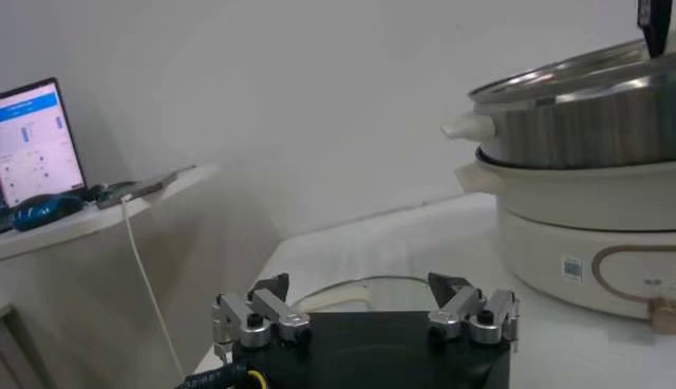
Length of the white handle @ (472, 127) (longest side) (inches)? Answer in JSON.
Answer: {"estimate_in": 1.8}
